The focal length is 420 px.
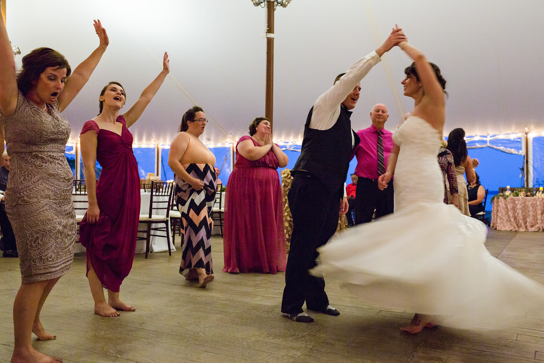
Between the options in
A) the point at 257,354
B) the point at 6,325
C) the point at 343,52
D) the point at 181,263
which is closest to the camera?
the point at 257,354

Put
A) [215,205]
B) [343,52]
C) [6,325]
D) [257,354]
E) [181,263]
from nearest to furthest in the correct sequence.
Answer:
[257,354] < [6,325] < [181,263] < [215,205] < [343,52]

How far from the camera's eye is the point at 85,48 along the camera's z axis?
460 inches

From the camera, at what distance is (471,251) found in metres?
1.79

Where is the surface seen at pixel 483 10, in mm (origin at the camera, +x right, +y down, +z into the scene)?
(4337, -3498, 8609)

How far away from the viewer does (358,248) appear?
191cm

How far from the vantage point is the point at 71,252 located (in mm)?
1807

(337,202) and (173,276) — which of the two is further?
(173,276)

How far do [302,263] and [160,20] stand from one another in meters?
9.98

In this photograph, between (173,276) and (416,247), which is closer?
(416,247)

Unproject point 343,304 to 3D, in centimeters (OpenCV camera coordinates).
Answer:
(46, 78, 269)

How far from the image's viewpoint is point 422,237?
1835 mm

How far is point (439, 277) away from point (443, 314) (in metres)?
0.15

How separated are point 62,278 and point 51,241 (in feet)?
6.62

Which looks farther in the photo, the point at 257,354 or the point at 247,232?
the point at 247,232

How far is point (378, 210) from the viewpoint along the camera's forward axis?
334 centimetres

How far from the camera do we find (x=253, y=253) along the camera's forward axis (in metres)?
3.93

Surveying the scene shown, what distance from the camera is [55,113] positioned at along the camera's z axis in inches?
70.4

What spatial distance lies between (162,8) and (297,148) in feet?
20.1

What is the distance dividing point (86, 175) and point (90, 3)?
9792mm

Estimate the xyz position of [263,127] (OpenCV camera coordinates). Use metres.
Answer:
(-0.08, -0.50, 3.85)

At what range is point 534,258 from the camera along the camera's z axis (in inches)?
189

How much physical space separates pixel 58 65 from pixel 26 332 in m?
1.08
